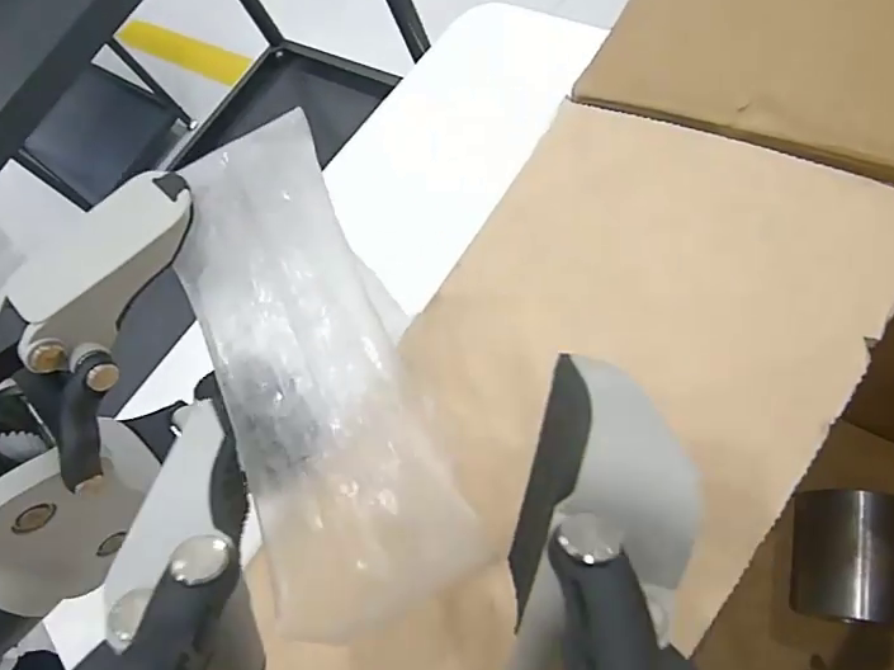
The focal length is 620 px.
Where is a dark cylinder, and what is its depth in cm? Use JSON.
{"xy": [851, 541], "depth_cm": 23.5}
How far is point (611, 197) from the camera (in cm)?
19.7
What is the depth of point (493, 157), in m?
0.429
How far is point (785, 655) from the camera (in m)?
0.252
